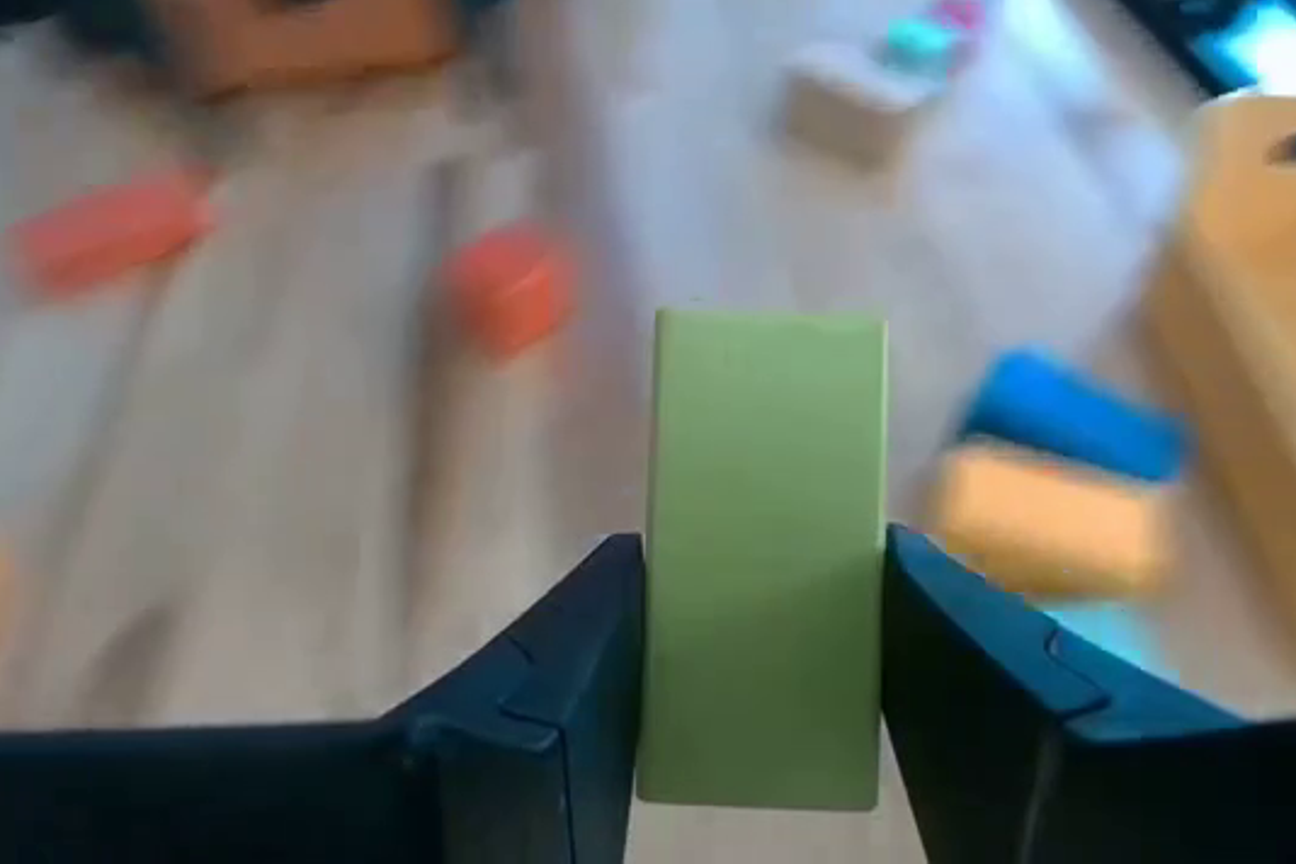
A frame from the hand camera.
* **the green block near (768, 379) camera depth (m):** 0.095
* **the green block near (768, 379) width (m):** 0.028
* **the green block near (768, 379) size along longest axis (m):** 0.057
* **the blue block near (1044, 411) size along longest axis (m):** 0.065
